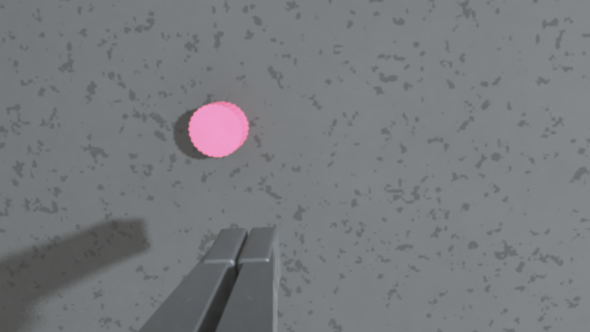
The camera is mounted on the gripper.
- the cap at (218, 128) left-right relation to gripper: left
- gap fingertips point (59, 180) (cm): 15.8
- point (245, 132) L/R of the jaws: left
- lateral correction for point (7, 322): left
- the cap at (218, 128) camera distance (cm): 21.3
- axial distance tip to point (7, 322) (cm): 9.3
